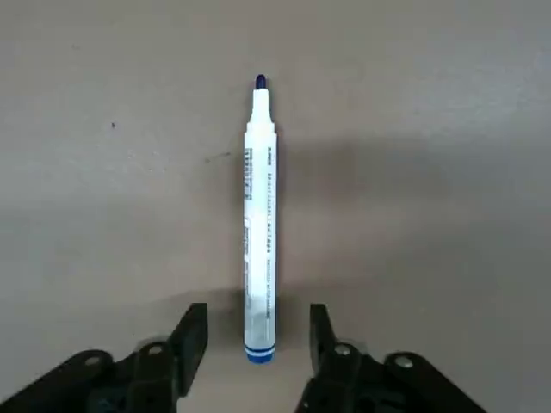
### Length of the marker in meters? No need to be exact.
0.14 m.

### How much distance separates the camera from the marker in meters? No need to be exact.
0.15 m.

